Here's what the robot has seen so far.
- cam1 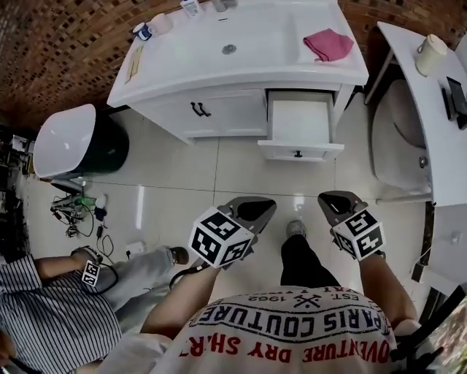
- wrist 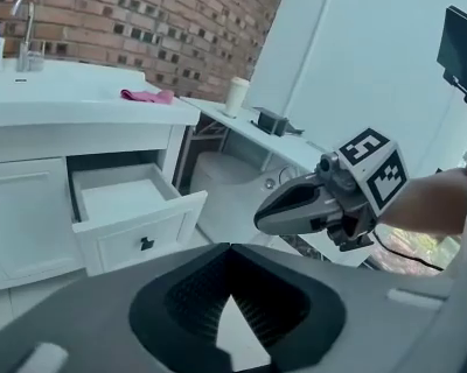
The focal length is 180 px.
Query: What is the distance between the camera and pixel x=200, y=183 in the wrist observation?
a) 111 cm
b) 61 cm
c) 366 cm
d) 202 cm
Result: a
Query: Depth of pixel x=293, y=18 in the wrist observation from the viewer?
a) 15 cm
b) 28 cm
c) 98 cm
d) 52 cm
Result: c
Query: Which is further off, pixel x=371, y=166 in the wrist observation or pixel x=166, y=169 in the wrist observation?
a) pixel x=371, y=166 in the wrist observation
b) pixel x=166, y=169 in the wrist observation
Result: b
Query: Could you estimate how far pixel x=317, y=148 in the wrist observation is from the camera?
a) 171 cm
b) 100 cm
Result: b
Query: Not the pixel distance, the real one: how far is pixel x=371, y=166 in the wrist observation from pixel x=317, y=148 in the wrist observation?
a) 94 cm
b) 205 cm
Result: a
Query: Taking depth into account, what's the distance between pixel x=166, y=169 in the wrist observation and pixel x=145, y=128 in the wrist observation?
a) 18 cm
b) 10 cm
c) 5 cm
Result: a
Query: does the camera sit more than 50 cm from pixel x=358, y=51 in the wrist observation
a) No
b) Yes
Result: b
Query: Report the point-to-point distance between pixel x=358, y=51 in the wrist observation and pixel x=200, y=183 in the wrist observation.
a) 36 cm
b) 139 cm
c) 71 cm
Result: b
